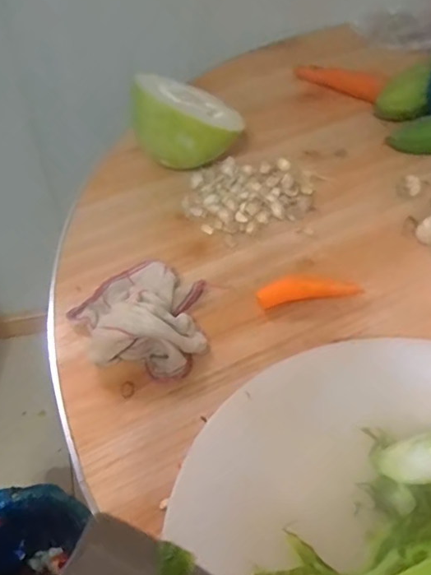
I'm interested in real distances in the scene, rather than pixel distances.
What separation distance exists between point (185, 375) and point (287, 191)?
0.319 metres

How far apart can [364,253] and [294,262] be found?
86mm

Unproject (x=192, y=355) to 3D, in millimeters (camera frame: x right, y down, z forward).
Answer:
(-24, 71, 524)

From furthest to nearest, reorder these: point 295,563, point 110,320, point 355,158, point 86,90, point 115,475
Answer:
1. point 86,90
2. point 355,158
3. point 110,320
4. point 115,475
5. point 295,563

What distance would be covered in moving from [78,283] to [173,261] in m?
0.117

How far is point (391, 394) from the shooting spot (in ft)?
1.532

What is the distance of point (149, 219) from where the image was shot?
68.1cm

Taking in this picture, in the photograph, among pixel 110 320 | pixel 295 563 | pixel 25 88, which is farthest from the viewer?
pixel 25 88

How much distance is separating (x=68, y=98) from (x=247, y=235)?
62.0 centimetres

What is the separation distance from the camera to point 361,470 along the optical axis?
42.0 centimetres

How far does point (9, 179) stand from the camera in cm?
111.6

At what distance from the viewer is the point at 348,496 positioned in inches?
15.99

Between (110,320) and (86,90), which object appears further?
(86,90)

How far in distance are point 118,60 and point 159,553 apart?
3.459 ft

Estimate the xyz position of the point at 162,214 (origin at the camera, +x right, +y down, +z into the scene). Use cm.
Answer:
(-7.3, -9.7, 68.6)

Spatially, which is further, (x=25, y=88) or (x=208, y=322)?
(x=25, y=88)

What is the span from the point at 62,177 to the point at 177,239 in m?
0.698

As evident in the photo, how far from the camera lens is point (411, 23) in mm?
1102

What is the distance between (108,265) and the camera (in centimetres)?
60.9

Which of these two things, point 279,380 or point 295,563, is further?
point 279,380

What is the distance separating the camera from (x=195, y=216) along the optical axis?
67.9 centimetres

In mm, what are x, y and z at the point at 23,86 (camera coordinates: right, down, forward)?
(-363, -378, 948)

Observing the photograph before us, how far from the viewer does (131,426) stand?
1.567 feet
